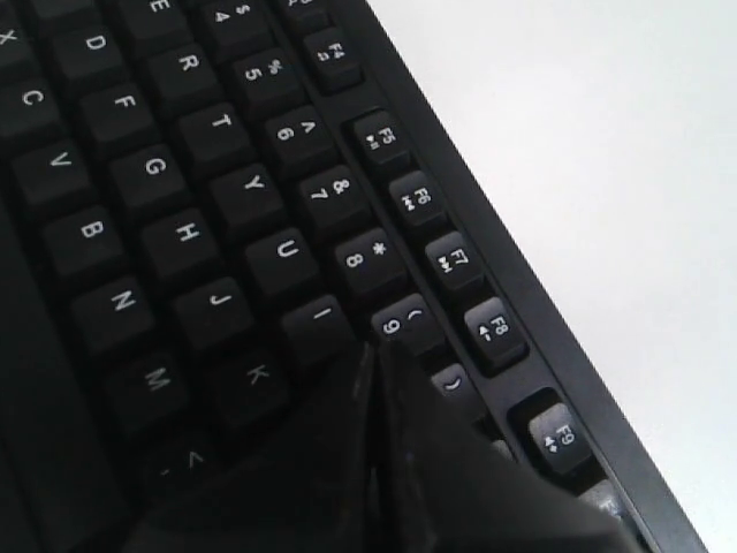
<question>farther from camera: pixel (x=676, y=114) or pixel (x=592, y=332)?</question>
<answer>pixel (x=676, y=114)</answer>
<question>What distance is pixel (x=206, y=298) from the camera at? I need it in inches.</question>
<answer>5.1</answer>
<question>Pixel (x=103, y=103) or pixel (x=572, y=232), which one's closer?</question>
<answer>pixel (x=103, y=103)</answer>
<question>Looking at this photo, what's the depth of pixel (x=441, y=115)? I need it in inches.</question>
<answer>7.2</answer>
